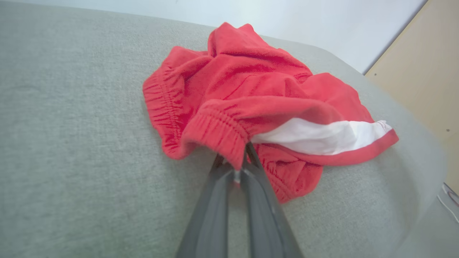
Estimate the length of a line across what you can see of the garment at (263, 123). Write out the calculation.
Real span ≈ 19.4 cm
Edge pixels: (163, 62), (331, 165)
Apparent span = √((331 − 163)² + (165 − 62)²) = 197 px
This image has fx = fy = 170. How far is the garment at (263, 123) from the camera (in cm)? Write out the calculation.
Distance from the camera = focal length × real span ÷ apparent span = 170 × 19.4 ÷ 197 = 16.7 cm
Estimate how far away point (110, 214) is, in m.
0.099
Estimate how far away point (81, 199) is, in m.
0.098
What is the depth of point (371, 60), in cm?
105.9
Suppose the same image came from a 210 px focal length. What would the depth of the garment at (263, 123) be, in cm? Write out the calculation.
Distance from the camera = focal length × real span ÷ apparent span = 210 × 19.4 ÷ 197 = 20.7 cm
